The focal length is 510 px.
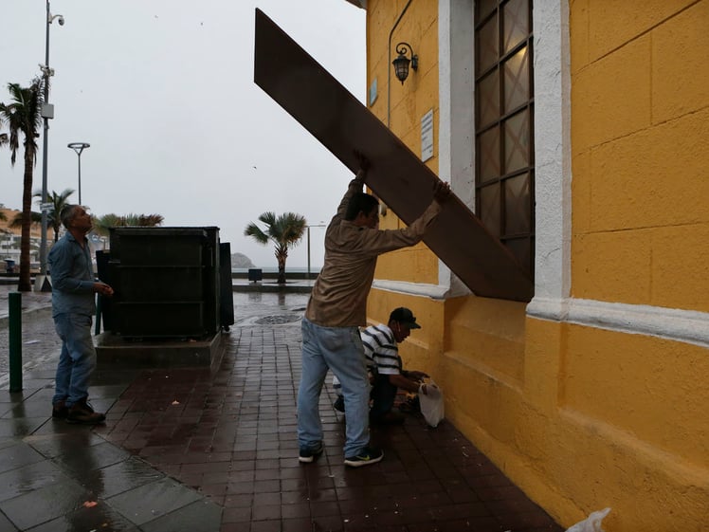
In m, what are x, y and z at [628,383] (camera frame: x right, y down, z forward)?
(1.30, 0.56, 2.41)

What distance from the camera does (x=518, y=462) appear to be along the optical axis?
320 centimetres

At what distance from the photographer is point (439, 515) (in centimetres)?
284

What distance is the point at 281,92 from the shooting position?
11.0ft

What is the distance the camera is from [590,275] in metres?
2.73

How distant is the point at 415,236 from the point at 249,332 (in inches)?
293

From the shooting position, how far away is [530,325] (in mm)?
3117

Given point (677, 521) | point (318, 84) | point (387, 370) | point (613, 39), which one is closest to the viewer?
point (677, 521)

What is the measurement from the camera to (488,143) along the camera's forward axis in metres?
4.40

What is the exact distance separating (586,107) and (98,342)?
20.4ft

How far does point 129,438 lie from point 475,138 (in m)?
3.89

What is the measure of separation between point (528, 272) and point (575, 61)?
142 centimetres

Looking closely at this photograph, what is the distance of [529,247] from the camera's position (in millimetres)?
3747

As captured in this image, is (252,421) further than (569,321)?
Yes

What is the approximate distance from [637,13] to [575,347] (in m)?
1.68

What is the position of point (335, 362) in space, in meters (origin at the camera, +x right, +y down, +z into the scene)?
(-0.13, 0.66, 3.48)

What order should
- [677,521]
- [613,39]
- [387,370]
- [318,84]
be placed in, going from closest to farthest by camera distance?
[677,521]
[613,39]
[318,84]
[387,370]

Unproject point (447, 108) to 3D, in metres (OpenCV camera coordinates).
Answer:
(0.86, -1.45, 4.70)

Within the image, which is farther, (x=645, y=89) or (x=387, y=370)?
(x=387, y=370)

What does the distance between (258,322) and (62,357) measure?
23.7 ft

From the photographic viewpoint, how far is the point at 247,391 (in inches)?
216

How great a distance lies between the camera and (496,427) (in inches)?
138

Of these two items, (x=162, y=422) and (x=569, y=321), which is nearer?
(x=569, y=321)
